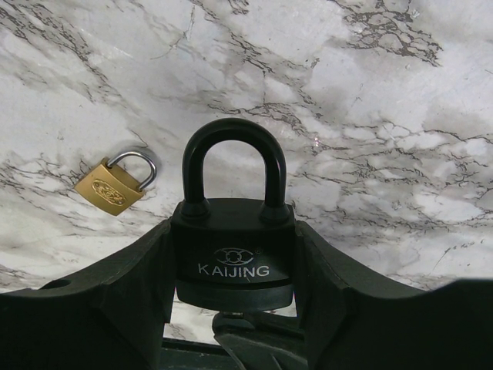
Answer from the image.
Check whether the width of the black padlock seen at <233, 243> is under 100 millimetres.
=> yes
Seen from the camera, which is farther off, the black padlock seen at <233, 243> or the small brass padlock seen at <108, 186>?
=> the small brass padlock
Taking depth into account, what's the distance between the small brass padlock seen at <108, 186> and the black padlock seen at <233, 243>?
=> about 124 millimetres
